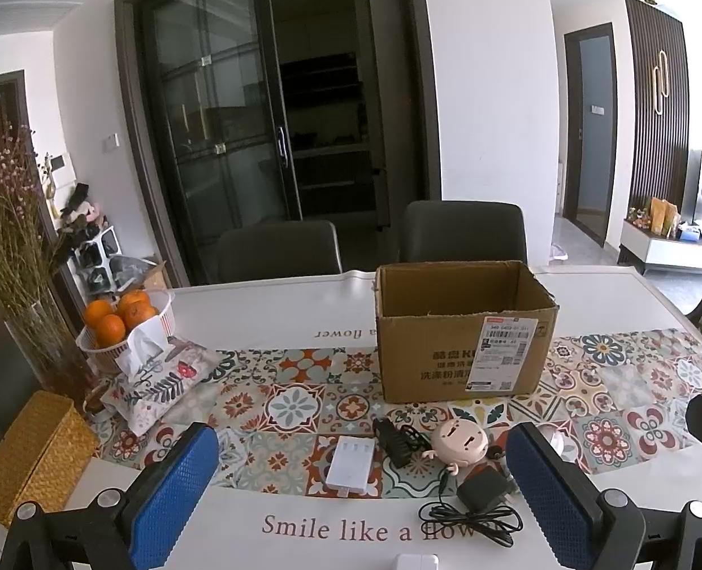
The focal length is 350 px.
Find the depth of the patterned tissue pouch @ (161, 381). 50.7 cm.
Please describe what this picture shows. The picture shows a dining table with a patterned runner, on which there are a cardboard box, a basket of orange fruit, a floral-patterned packet and several small electronic items with cables, with two blue-padded gripper fingers in the foreground and chairs and a glass door behind.
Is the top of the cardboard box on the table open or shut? The top of the cardboard box is open.
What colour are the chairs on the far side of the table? Dark grey.
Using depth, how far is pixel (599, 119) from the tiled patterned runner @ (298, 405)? 411.8 cm.
